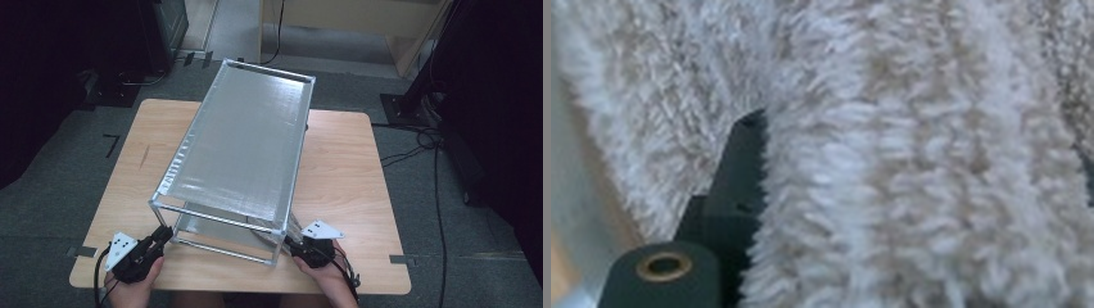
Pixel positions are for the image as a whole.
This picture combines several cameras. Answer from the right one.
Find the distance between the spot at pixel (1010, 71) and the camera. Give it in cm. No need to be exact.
8

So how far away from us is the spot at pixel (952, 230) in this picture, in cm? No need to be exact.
7

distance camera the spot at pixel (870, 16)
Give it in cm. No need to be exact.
9

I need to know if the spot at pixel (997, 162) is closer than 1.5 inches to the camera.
No

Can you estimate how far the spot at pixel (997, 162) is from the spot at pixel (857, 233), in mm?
19

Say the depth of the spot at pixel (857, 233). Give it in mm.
72

